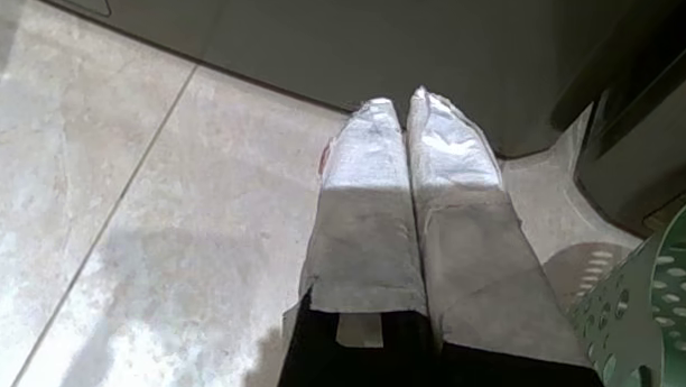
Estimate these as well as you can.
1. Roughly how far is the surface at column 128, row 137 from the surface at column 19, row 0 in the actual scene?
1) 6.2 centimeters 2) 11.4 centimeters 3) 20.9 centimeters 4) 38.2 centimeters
3
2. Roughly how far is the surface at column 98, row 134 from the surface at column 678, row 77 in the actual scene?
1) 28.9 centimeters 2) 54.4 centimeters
2
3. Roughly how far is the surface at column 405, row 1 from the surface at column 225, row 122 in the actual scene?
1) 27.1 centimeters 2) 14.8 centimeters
1
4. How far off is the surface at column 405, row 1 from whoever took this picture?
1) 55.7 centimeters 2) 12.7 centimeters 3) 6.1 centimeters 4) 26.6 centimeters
1
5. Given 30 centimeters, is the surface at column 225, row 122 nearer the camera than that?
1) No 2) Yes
1
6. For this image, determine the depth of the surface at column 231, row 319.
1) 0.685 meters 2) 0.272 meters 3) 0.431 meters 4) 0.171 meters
1
